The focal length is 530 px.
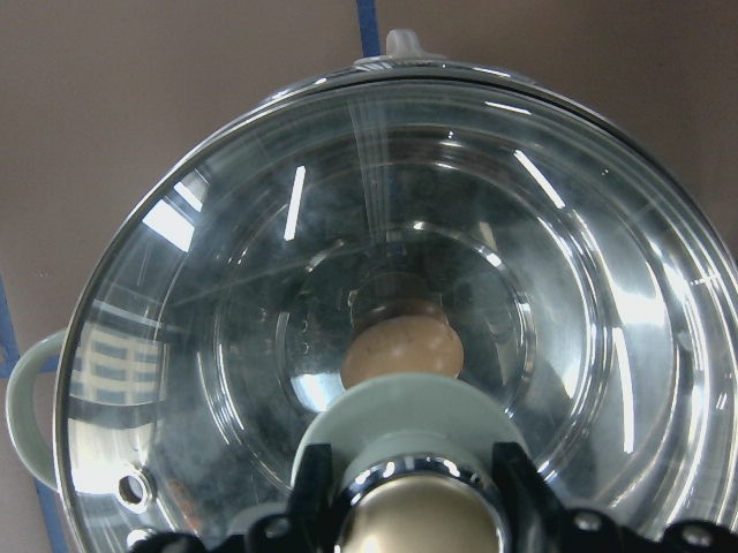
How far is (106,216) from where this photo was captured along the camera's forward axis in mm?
305

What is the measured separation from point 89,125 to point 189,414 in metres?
0.178

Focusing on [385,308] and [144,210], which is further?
[385,308]

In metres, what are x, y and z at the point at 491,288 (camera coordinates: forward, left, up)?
(0.273, -0.059, -0.008)

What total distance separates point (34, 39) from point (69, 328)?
0.203 metres

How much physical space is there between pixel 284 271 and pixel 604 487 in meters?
0.178

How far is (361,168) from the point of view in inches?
9.07

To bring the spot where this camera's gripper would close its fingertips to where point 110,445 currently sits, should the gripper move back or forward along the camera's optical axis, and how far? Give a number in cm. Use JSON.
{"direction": "forward", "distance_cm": 3.6}

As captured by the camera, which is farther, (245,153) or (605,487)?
(605,487)

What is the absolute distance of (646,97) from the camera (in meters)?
0.299

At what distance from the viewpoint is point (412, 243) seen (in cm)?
26.8

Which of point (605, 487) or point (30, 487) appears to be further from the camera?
point (30, 487)

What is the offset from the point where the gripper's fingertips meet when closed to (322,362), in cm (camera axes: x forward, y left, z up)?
(12.3, 3.9, 1.2)

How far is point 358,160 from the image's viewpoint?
22.4cm

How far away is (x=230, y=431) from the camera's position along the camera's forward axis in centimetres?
25.3

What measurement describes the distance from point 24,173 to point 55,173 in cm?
1.8

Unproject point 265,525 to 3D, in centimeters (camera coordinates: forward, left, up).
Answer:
(10.9, 2.3, -5.2)

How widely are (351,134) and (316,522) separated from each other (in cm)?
13.5

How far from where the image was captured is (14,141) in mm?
298

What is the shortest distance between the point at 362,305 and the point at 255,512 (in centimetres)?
10.9

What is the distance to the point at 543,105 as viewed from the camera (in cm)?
17.0

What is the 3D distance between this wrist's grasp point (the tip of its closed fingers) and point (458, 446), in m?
0.024

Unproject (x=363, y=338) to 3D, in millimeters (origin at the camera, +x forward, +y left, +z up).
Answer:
(268, 6, -33)

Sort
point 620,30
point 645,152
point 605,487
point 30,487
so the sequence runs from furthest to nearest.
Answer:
point 30,487
point 620,30
point 605,487
point 645,152

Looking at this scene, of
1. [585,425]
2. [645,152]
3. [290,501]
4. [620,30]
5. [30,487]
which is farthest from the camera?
[30,487]

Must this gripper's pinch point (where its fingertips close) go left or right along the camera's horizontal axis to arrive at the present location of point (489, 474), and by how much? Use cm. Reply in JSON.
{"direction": "right", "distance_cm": 2.0}

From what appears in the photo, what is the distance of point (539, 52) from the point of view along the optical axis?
0.966ft
